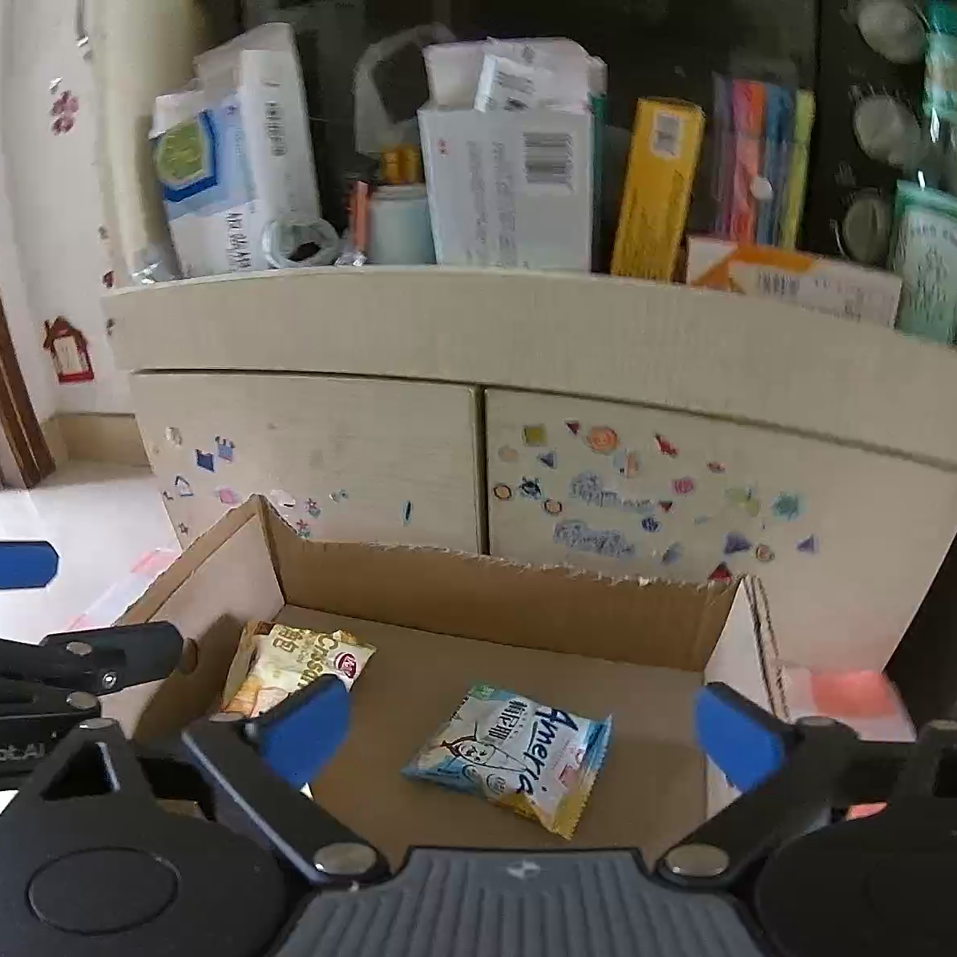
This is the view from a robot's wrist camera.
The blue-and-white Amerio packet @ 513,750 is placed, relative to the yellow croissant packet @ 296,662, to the right in this shot.
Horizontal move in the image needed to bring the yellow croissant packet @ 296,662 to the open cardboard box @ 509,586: right.
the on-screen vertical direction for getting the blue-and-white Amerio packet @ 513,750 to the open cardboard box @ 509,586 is up
